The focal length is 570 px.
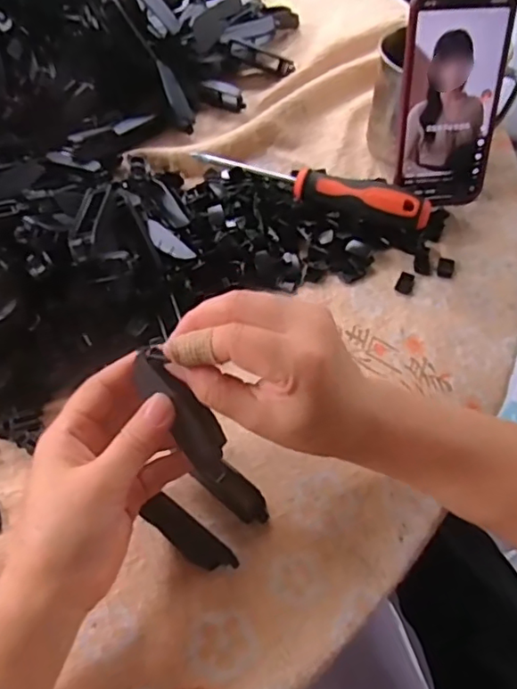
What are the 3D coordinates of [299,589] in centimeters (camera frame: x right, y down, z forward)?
(2.3, 13.8, 32.2)

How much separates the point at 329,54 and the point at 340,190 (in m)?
0.224

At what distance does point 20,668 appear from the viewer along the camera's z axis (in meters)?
0.249

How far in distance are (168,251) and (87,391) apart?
0.516ft

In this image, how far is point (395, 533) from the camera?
338mm

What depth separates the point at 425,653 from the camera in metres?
0.507

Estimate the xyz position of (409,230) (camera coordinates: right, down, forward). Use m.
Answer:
(0.124, -0.094, 0.464)

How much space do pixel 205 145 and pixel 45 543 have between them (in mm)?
363

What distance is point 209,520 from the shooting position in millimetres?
344

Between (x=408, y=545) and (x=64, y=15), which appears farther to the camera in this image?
(x=64, y=15)

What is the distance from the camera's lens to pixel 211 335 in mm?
276

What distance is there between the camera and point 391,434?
30.9 cm

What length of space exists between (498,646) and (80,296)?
45.9cm

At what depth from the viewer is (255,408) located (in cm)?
28.8

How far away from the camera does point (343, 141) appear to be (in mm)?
520

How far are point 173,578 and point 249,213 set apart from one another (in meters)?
0.271

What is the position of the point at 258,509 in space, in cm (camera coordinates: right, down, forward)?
(0.0, 9.9, 34.2)

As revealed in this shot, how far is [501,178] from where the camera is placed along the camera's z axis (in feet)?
1.621

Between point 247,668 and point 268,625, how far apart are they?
23mm

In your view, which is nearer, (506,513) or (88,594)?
(88,594)

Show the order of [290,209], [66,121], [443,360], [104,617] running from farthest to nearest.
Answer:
1. [66,121]
2. [290,209]
3. [443,360]
4. [104,617]

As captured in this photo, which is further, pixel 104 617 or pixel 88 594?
pixel 104 617

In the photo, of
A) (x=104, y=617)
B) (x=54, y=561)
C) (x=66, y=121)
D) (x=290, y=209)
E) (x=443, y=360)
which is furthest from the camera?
(x=66, y=121)
